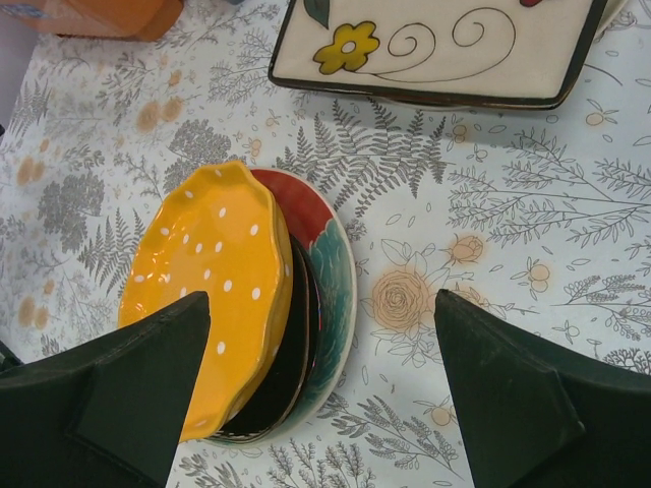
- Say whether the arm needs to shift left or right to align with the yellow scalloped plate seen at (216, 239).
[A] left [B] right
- A
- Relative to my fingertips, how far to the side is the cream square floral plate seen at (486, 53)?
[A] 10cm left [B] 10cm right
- B
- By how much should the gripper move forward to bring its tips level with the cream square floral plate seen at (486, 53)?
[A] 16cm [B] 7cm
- A
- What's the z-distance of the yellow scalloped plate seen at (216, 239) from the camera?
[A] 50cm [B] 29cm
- B
